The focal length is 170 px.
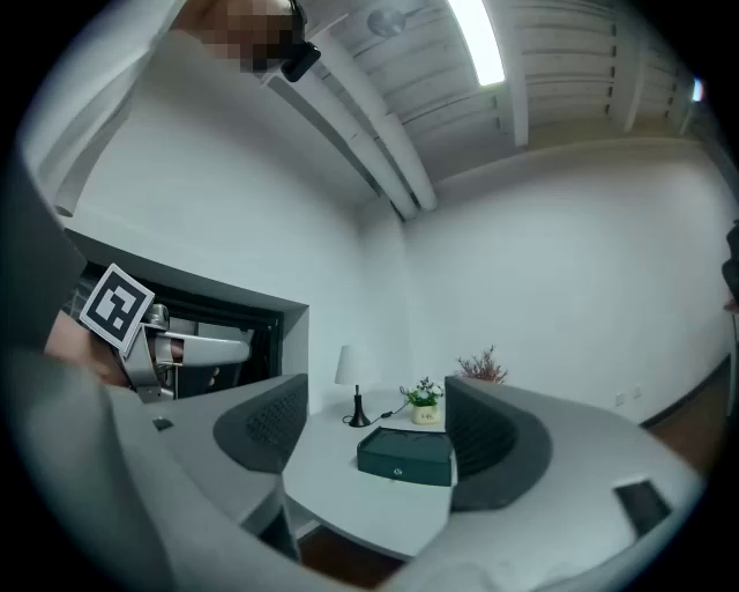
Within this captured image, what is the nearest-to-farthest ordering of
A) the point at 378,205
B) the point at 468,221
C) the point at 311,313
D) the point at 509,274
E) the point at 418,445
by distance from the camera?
1. the point at 418,445
2. the point at 311,313
3. the point at 509,274
4. the point at 468,221
5. the point at 378,205

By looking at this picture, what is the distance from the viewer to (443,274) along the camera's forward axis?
1.405 metres

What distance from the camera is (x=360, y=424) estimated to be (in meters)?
0.638

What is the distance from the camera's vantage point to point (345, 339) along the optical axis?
1.168 meters

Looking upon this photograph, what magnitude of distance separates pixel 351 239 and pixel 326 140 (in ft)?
2.906

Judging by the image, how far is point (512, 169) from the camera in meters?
1.192

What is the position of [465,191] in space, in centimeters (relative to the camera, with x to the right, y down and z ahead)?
(92.1, -98.9, 143.5)

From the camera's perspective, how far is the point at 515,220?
113.7cm

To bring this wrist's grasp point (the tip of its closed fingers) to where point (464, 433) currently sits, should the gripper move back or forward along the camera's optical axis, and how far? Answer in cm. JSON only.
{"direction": "back", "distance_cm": 4.7}

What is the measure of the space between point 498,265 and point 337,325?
1.292 m

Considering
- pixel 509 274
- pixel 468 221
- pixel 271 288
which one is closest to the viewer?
pixel 271 288

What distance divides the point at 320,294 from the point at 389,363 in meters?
0.717

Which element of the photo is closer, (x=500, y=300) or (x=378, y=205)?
(x=500, y=300)

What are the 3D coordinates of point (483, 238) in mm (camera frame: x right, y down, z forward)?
(932, -449, 1271)

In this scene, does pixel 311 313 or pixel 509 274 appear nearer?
pixel 311 313

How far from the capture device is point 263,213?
2.739ft

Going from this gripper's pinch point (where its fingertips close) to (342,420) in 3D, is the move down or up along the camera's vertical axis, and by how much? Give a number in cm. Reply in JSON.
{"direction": "down", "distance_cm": 55.7}

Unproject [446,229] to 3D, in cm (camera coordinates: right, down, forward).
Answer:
(68.7, -58.0, 147.6)

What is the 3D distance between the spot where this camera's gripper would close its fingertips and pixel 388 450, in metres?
0.426

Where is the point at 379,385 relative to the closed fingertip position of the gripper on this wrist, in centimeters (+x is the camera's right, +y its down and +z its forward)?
(6.5, 66.4, 113.4)

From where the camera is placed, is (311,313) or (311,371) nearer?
(311,371)

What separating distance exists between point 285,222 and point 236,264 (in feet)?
1.417

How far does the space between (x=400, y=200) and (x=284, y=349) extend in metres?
1.549

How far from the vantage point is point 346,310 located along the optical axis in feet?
4.152

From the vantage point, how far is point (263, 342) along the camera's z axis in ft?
3.323

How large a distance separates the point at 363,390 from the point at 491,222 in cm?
173.0

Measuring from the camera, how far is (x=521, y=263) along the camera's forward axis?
1.075m
